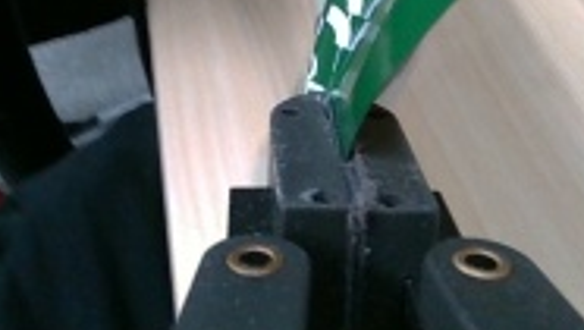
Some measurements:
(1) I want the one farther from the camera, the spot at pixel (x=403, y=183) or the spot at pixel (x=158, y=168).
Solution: spot at pixel (x=158, y=168)
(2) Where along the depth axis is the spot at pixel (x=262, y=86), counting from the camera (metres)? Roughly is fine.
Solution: 0.29
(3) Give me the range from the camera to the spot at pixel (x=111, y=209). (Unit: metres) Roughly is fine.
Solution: 0.34
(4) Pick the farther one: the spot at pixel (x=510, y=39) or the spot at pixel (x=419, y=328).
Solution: spot at pixel (x=510, y=39)
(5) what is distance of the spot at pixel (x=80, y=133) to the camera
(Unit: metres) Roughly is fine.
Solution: 1.37
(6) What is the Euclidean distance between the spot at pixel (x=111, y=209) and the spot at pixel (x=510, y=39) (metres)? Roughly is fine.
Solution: 0.20
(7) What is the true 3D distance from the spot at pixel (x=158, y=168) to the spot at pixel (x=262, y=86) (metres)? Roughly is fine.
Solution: 0.08
